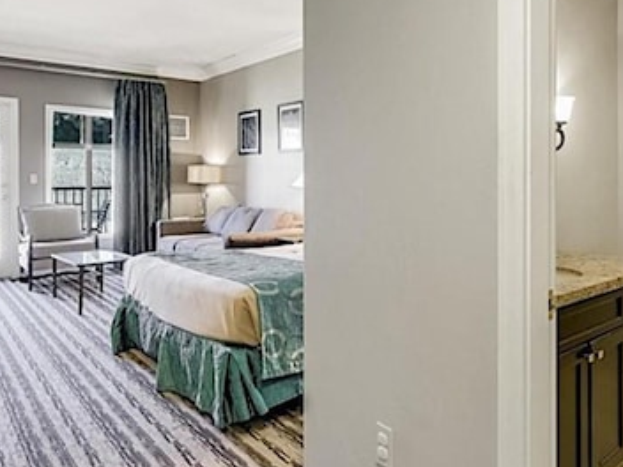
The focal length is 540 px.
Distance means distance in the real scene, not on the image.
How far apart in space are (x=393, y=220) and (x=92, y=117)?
6446 millimetres

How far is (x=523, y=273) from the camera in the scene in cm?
122

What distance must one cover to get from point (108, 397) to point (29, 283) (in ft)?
11.3

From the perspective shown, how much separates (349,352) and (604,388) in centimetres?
100

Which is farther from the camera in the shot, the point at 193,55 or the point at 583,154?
the point at 193,55

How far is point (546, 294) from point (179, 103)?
708cm

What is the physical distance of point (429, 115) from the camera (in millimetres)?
1415

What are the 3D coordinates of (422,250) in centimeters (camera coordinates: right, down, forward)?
(31, 4, 148)

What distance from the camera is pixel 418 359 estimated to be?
153 centimetres

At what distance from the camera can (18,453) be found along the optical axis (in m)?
2.73

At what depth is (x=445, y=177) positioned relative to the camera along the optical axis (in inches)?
54.6

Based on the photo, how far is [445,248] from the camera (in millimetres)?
1409

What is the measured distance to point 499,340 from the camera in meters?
1.28

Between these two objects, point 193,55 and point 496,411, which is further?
point 193,55

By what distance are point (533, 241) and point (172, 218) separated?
6780 mm

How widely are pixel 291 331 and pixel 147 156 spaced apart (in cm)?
493

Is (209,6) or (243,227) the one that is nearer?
(209,6)

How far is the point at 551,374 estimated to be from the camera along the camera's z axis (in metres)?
1.30

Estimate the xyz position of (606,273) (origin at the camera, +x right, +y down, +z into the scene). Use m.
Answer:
(1.17, 0.16, 2.02)

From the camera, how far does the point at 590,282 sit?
1.84 metres

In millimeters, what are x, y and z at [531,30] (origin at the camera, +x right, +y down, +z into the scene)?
(505, -465, 1144)

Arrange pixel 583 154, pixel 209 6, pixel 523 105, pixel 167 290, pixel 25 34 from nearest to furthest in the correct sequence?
pixel 523 105, pixel 583 154, pixel 167 290, pixel 209 6, pixel 25 34

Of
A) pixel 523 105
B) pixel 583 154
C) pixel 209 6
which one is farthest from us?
pixel 209 6
